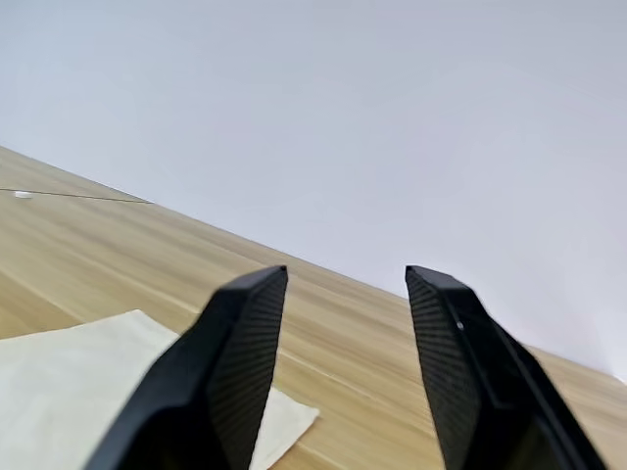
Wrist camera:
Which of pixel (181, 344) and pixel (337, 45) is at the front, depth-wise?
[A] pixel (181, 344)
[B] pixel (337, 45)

[A] pixel (181, 344)

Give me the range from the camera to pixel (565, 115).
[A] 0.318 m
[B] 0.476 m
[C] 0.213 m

[B] 0.476 m

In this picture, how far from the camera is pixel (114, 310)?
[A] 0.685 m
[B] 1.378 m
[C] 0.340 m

[C] 0.340 m

